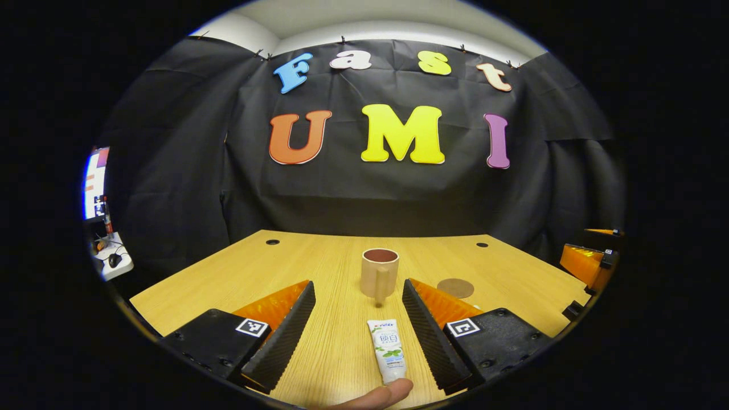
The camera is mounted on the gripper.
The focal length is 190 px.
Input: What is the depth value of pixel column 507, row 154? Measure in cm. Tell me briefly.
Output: I'd estimate 61.0 centimeters.
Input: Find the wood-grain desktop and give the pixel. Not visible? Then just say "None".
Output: column 319, row 267
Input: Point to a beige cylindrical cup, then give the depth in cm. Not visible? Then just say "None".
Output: column 379, row 273, 29.4 centimeters
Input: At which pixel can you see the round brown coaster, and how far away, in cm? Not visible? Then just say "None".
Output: column 455, row 288, 33.4 centimeters
